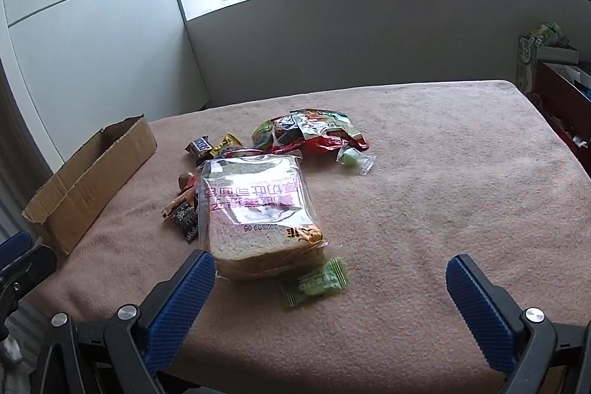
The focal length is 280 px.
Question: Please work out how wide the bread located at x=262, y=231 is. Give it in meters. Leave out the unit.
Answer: 0.075

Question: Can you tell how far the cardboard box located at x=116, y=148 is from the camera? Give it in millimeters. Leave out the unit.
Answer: 323

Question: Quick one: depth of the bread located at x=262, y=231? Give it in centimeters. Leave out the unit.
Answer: 18.0

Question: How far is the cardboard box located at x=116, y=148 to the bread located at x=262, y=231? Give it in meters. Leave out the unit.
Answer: 0.311

